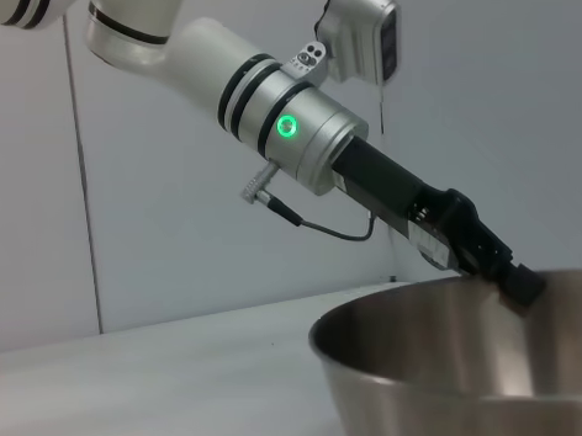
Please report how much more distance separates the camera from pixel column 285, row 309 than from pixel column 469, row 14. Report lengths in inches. The additional distance from the camera to pixel column 285, row 309, beyond pixel column 469, row 14, is 6.1 in.
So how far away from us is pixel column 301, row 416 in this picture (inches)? From where the picture was taken, pixel column 301, row 416 is about 21.6 in away.
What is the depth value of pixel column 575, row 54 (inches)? The distance between the lens and pixel column 575, row 54 is 26.7 in.
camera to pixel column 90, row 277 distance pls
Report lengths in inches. Along the camera's viewing axis, pixel column 90, row 277 is 32.9 in out.
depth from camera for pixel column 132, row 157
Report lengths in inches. From the viewpoint of this photo, pixel column 132, row 157 is 32.7 in away.
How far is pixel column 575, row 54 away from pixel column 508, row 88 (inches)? From pixel column 575, row 54 to pixel column 508, row 88 it is 2.8 in.
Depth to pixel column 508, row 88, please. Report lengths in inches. Pixel column 508, row 88 sits 28.8 in from the camera.
